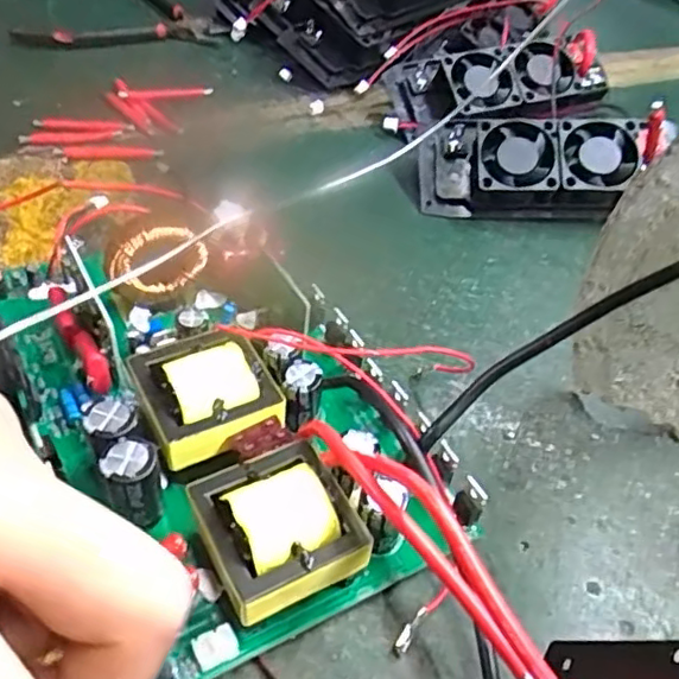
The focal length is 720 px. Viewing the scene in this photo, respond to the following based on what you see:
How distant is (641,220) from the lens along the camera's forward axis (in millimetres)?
251

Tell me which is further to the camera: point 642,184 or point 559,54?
point 559,54

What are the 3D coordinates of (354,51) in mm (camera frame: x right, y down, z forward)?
(10, -188, 471)

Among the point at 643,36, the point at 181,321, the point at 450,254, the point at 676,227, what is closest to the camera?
the point at 676,227

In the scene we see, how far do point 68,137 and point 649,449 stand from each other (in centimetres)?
35.4

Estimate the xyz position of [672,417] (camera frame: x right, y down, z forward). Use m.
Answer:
(0.135, 0.031, 0.293)

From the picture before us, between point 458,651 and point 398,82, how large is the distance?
1.114 feet

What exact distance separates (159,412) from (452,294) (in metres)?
0.160

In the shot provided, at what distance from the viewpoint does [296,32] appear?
1.599 ft

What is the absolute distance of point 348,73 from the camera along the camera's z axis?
0.472 metres

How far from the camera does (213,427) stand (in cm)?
24.6

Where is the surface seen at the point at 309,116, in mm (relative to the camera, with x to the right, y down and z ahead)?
(-19, -142, 463)

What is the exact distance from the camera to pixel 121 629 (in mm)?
140

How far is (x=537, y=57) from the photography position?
43.9 cm

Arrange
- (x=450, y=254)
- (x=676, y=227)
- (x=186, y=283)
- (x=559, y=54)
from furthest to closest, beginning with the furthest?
(x=559, y=54), (x=450, y=254), (x=186, y=283), (x=676, y=227)

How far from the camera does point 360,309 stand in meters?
0.346

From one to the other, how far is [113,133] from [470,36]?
235mm

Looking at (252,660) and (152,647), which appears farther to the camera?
(252,660)

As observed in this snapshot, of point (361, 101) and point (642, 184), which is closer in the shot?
point (642, 184)

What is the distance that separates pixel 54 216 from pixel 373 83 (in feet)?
0.722

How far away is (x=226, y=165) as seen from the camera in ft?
1.401

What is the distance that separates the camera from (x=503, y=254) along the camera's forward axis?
368 millimetres

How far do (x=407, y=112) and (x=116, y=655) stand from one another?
1.199ft
